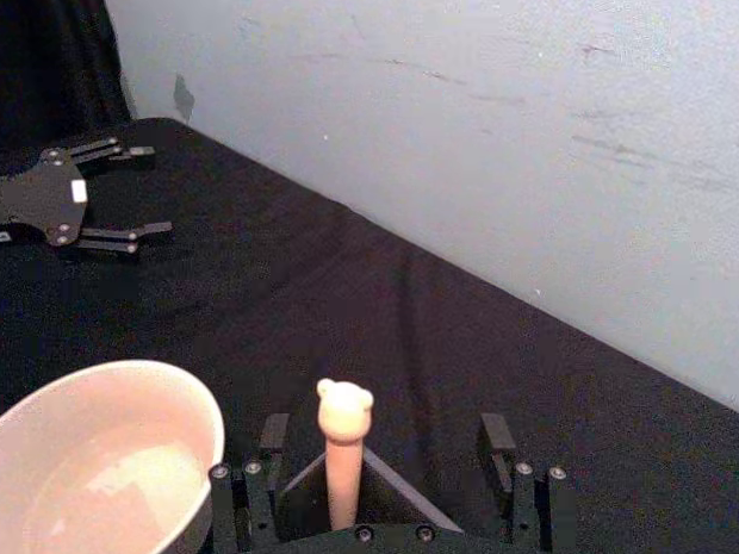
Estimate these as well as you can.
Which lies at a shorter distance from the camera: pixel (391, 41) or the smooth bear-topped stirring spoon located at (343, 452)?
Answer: The smooth bear-topped stirring spoon located at (343, 452) is closest.
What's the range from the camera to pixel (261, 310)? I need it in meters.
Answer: The depth is 0.430 m.
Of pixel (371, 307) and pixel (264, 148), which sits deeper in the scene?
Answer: Pixel (264, 148), I'd say.
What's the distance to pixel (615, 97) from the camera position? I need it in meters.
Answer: Maybe 0.323 m.
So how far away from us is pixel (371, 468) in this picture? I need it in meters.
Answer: Approximately 0.183 m.
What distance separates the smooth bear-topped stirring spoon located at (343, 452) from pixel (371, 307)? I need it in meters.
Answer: Approximately 0.270 m.
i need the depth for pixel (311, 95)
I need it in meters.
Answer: Its depth is about 0.536 m.
